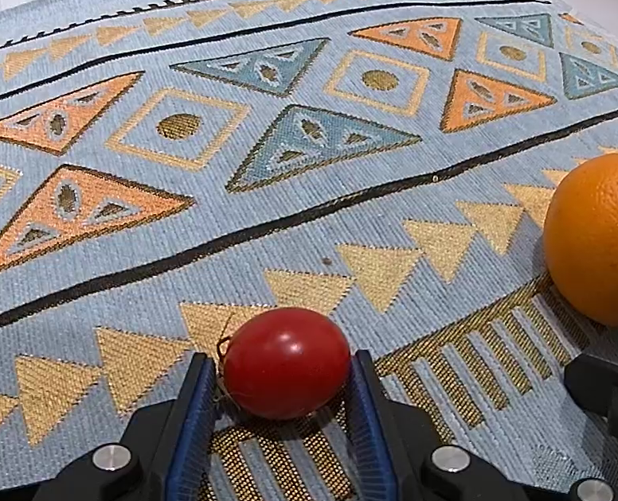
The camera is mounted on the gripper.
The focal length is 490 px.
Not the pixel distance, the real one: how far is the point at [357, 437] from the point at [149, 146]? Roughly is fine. about 0.14 metres
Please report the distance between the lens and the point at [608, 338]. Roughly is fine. about 0.15 metres
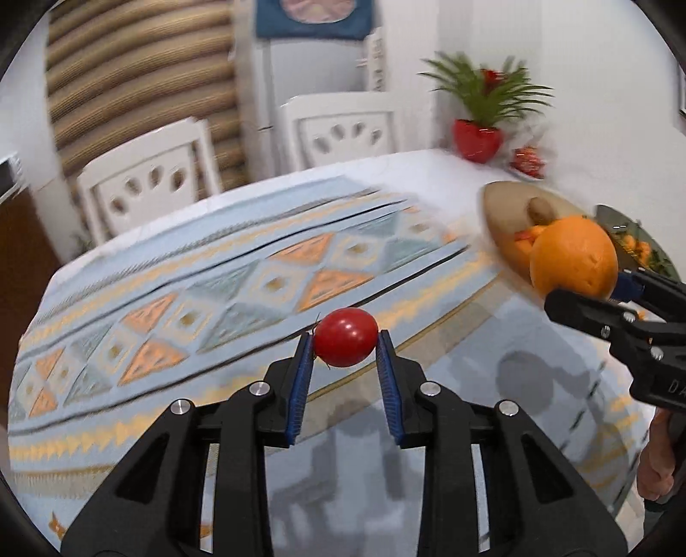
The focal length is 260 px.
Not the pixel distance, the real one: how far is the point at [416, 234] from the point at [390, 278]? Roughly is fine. about 0.09 metres
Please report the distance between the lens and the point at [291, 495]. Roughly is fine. about 0.13 metres
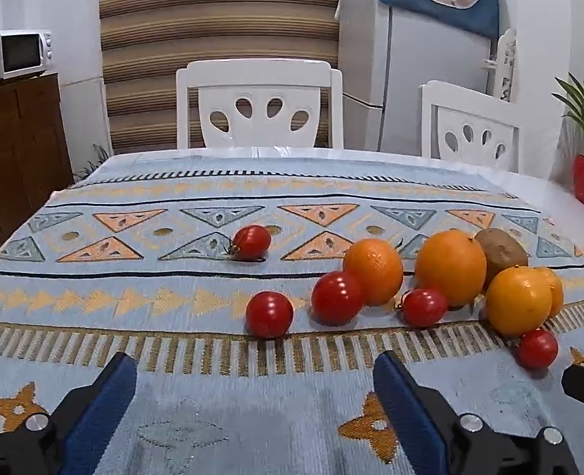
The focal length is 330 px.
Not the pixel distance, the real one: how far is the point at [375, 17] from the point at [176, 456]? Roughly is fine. about 1.29 metres
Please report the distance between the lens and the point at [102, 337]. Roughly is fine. about 0.17 metres
